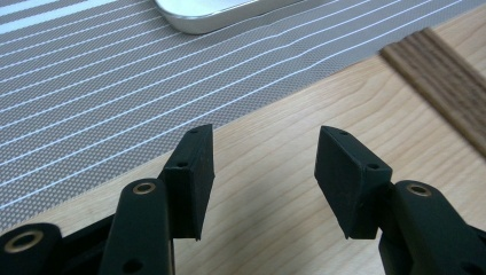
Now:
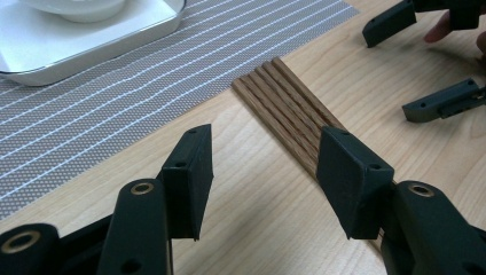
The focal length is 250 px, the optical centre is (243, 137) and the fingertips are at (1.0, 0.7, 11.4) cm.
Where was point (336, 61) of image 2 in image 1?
out of view
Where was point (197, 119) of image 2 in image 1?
[347, 81]
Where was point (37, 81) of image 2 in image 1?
[195, 29]
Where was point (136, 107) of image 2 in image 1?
[283, 64]
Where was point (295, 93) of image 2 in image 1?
[453, 65]
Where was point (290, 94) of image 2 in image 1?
[448, 66]
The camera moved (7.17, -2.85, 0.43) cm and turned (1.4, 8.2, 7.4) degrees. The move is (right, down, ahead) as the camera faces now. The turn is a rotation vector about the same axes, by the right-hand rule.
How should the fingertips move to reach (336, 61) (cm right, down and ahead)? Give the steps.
In image 1: out of view, so can't triangulate
Depth by eye ≈ 21.2 cm
Right of the camera ≈ 8.0 cm
Down from the camera ≈ -6.6 cm
From the fingertips = (right, down, depth) − fingertips = (8.0, -6.6, 21.2) − (1.0, 0.7, 11.4) = (7.0, -7.3, 9.8) cm
Would the fingertips close on that exact spot? no
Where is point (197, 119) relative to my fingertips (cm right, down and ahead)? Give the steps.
In image 1: (347, 81)
Lens distortion: small
With the camera's turn undone = (347, 81) rotated by (-1.4, -8.2, -7.4) degrees = (300, 80)
Disparity in x = 300 − 197 = 103 px
Pixels from centre = 300 − 243 = 57 px
Depth = (focal length × move right − pixels from centre × move ahead) ÷ disparity = (250 × 7.17 − 57 × 0.43) ÷ 103 = (1792.5 − 24.51) ÷ 103 = 1767.99 ÷ 103 = 17.2 cm
Right of the camera = (x − centre x) × depth ÷ focal length = (197 − 243) × 17.2 ÷ 250 = -3.2 cm
Down from the camera = (y − centre y) × depth ÷ focal length = (119 − 137) × 17.2 ÷ 250 = -1.2 cm
From the fingertips = (right, down, depth) − fingertips = (-3.2, -1.2, 17.2) − (1.0, 0.7, 11.4) = (-4.2, -1.9, 5.8) cm
Would the fingertips close on that exact spot? no
